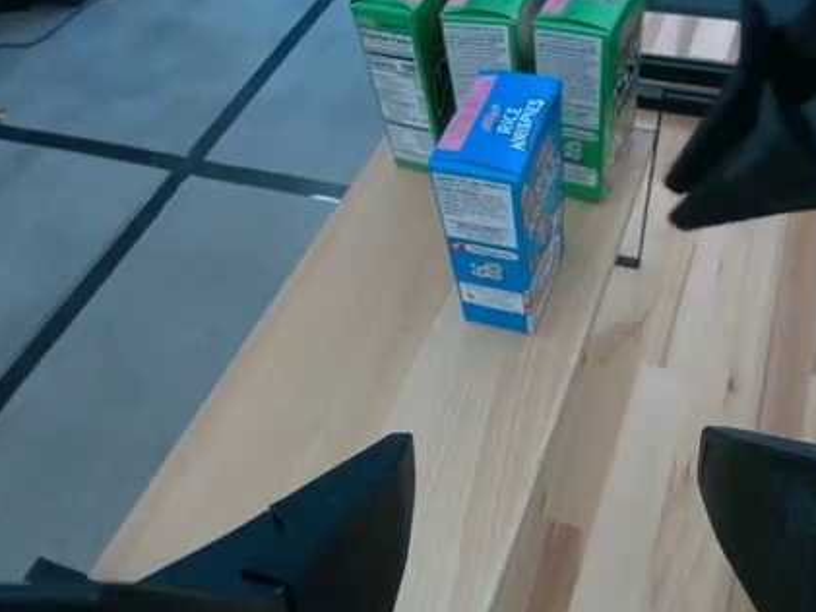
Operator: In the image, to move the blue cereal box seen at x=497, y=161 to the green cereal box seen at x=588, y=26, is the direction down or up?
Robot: up
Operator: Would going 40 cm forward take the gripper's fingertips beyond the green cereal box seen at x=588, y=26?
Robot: yes
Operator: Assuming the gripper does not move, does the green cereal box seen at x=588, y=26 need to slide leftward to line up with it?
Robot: yes
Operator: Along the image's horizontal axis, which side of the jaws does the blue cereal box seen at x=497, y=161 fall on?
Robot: left
